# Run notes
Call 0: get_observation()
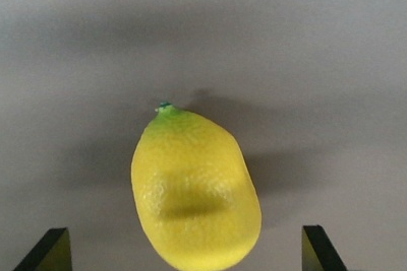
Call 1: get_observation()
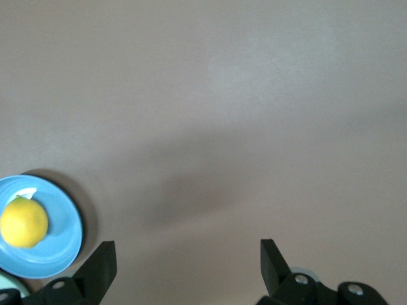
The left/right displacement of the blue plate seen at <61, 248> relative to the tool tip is twenty-six centimetres to the left.
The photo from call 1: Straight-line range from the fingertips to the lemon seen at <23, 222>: thirty-eight centimetres.
